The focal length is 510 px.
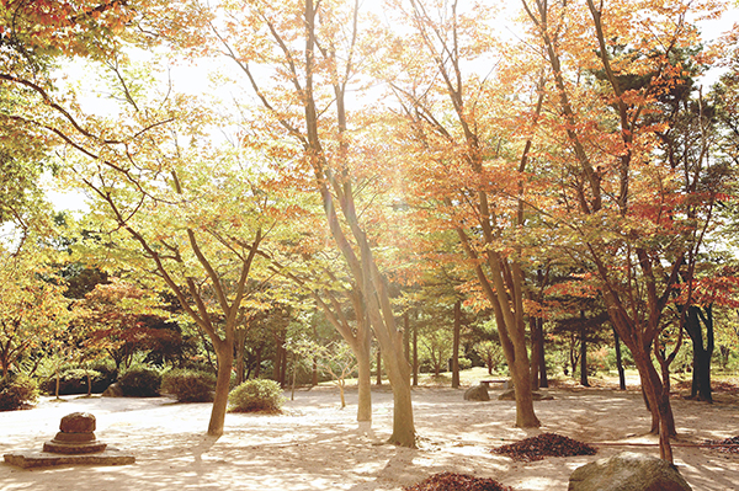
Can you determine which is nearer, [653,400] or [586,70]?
[653,400]

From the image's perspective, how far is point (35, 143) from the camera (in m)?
6.04

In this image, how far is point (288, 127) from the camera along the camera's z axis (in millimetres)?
8867

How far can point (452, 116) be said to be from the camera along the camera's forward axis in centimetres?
1330

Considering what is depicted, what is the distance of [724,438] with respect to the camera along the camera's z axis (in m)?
8.94

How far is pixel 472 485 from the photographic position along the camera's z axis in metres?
5.47

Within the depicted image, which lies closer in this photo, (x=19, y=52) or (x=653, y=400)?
(x=19, y=52)

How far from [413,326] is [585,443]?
57.8 ft

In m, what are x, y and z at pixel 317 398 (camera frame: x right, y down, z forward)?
(-2.17, 6.33, 20.97)

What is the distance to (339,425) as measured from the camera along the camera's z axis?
38.4 ft

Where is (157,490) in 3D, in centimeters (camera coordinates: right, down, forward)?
(-223, 258, 532)

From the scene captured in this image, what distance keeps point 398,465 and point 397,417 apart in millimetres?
1458

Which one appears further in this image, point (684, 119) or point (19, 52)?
point (684, 119)

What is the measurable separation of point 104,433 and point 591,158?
10.5 meters

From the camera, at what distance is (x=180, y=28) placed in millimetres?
6594

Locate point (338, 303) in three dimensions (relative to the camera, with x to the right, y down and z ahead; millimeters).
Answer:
(-841, 1549, 13539)

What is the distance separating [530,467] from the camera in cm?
694

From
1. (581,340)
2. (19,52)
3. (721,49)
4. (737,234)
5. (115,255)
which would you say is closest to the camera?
(19,52)

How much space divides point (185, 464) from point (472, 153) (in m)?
7.48

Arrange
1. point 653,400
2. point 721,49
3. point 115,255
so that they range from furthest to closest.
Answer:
point 115,255 → point 721,49 → point 653,400

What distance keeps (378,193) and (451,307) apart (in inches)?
594

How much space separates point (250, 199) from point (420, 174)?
3.36 m

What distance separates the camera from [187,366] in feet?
83.7
